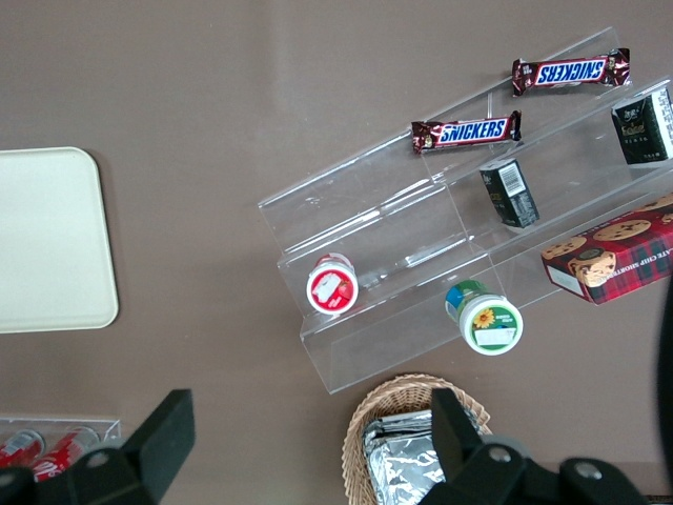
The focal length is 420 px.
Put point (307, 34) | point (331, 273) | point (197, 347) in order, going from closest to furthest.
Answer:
1. point (331, 273)
2. point (307, 34)
3. point (197, 347)

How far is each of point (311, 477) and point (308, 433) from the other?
0.07 m

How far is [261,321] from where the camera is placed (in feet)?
1.99

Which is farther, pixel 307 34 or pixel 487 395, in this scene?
pixel 487 395

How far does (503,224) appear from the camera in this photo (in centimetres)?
56.4

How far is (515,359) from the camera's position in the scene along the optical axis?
0.61 m

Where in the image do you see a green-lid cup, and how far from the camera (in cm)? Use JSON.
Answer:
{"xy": [486, 319], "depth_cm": 35.2}

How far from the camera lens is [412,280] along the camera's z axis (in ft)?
1.92

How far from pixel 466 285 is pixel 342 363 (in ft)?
0.64

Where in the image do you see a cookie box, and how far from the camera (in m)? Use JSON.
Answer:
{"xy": [615, 247], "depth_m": 0.366}

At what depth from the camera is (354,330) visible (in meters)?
0.58

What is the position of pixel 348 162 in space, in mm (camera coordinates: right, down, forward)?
(8, -117, 562)

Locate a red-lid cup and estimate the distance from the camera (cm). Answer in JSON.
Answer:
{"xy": [332, 286], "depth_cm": 40.6}

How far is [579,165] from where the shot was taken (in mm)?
562

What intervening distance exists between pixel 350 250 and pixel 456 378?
249 mm

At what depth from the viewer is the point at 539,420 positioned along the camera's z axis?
631 mm

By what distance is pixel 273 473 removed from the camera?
64.5cm

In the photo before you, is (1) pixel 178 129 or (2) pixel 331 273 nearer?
(2) pixel 331 273

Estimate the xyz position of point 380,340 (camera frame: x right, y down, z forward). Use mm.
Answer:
(48, 118, 539)

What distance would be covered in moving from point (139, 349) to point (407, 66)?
548 mm
